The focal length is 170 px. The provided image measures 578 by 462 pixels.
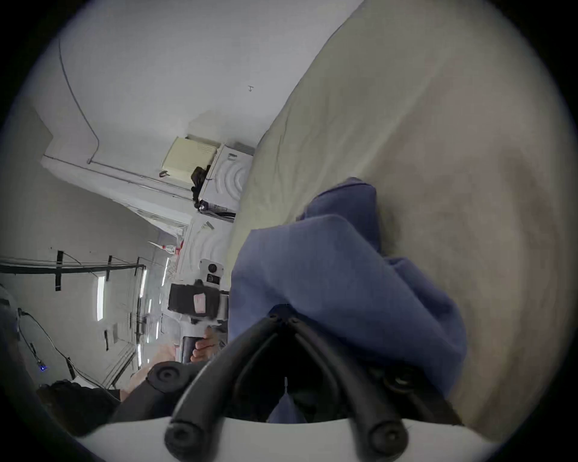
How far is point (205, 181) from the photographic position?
1.20 metres

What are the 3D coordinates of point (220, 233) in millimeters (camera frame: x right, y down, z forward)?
(-509, 14, 1197)

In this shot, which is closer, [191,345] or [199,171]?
[191,345]

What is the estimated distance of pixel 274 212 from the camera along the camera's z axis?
0.950 ft

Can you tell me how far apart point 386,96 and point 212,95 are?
4.485 feet

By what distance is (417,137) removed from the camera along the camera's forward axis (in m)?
0.07

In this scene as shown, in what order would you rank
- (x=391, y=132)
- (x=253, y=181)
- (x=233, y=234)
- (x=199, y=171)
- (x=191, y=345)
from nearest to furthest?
1. (x=391, y=132)
2. (x=191, y=345)
3. (x=253, y=181)
4. (x=233, y=234)
5. (x=199, y=171)

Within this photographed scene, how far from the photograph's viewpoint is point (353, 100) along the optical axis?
0.14 m

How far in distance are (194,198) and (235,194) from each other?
36.3 cm

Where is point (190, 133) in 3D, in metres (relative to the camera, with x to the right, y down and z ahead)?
(-0.980, -0.974, 1.332)

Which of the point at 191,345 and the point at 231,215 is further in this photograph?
the point at 231,215

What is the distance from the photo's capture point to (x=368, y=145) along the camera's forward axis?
11.0 centimetres

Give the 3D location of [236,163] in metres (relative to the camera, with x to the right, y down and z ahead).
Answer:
(-0.451, -0.580, 1.346)

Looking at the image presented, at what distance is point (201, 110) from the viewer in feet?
3.46

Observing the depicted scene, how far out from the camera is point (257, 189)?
0.56 meters

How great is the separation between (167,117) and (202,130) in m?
0.41

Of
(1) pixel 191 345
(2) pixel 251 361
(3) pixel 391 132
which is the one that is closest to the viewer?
(2) pixel 251 361

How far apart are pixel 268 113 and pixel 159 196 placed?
174.5 centimetres

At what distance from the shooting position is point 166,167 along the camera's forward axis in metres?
1.20

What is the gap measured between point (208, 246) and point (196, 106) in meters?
1.14

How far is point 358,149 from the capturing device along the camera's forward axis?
122 mm

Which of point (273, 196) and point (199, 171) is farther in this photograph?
point (199, 171)

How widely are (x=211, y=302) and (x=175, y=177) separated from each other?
170.5 cm
